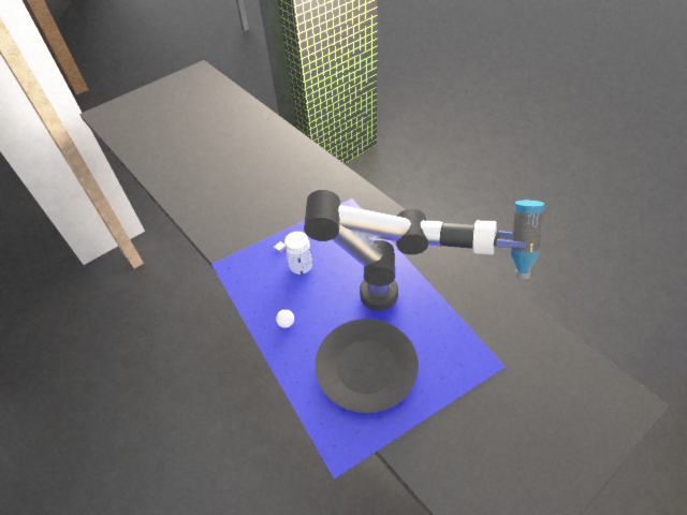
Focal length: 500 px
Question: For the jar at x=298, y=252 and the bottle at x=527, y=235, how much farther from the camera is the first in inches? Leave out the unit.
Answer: 7.8

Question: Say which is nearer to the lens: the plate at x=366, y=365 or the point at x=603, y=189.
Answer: plate at x=366, y=365

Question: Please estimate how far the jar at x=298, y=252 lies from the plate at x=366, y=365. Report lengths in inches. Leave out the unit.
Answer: 12.6

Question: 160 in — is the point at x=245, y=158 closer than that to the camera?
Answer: Yes

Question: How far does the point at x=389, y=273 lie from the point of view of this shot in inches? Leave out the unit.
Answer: 43.8

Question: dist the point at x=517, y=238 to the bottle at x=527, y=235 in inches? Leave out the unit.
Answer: 0.8

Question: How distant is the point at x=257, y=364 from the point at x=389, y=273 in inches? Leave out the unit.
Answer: 43.9

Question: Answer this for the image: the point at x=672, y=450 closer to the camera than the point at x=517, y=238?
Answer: No

